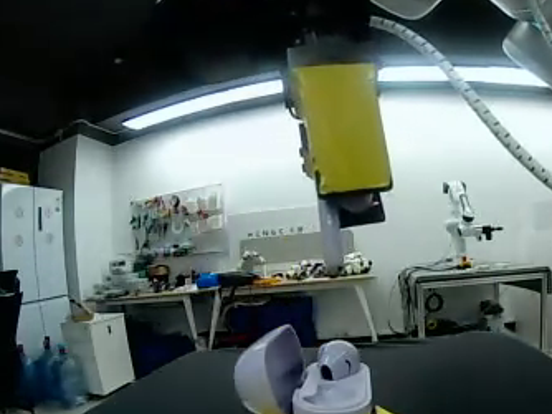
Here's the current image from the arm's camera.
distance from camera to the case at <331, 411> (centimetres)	9
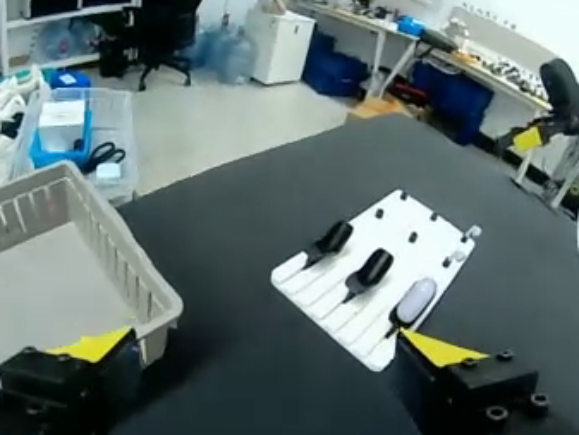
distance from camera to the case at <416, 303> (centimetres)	34
